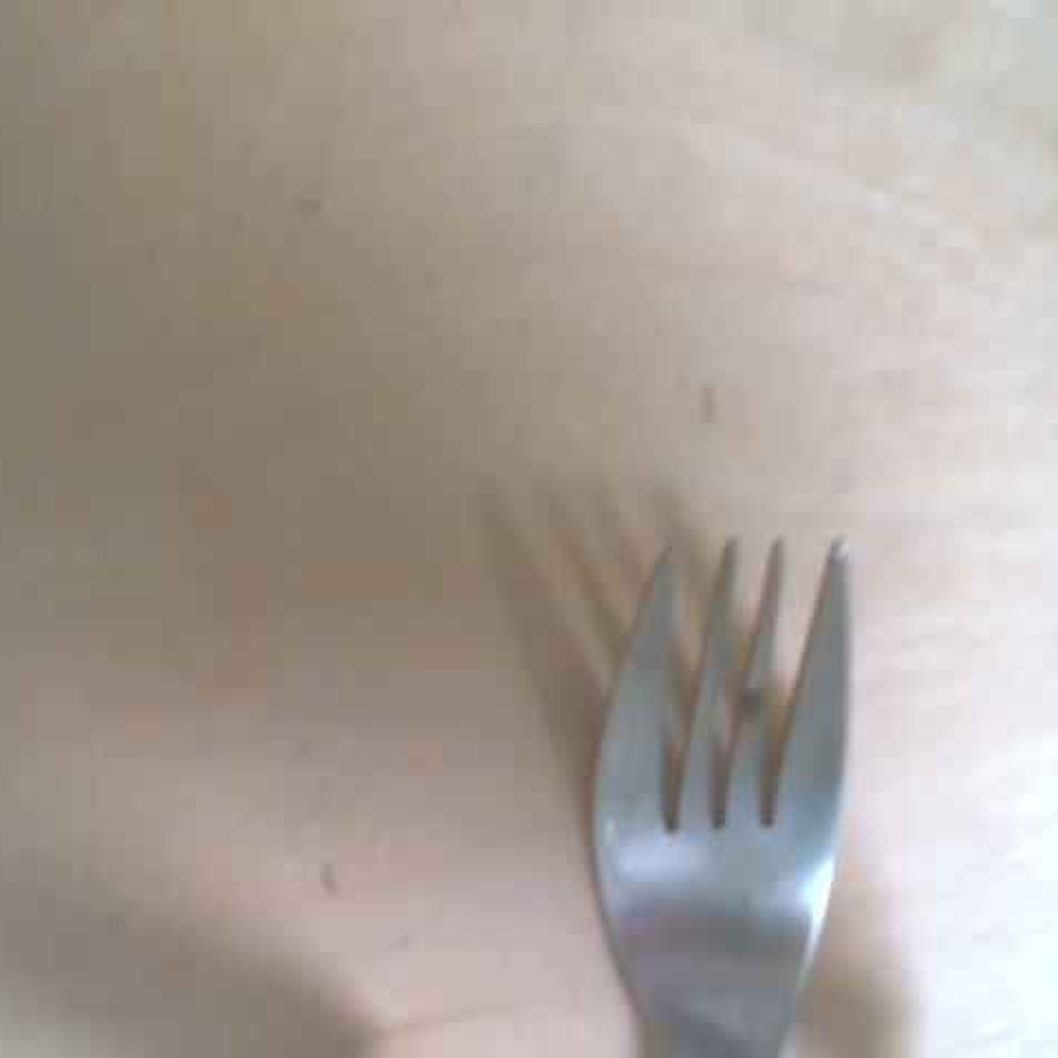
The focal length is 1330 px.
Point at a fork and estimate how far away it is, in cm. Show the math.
Location: (715, 902)
Edges: (595, 789), (839, 805)
Apparent span = sqrt((839 - 595)**2 + (805 - 789)**2) = 245 px
True span ~ 2.8 cm
Distance = focal length * true span / apparent span = 1330 * 2.8 / 245 = 15.2 cm
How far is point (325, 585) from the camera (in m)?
0.149
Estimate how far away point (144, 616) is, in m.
0.148
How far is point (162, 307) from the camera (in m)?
0.146
